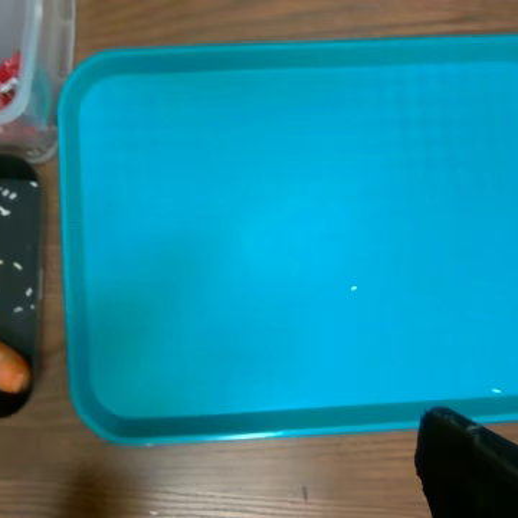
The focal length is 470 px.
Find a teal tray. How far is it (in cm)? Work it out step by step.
Pixel: (331, 274)
Endpoints: (317, 44), (338, 432)
Size in pixels = √((338 − 317)² + (432 − 44)²) = 389 px
True size ≈ 30.2 cm
Distance = focal length × true size / size in pixels = 470 × 30.2 / 389 = 36.5 cm
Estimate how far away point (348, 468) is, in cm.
37.1
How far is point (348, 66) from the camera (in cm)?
37.7
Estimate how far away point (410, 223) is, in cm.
37.4
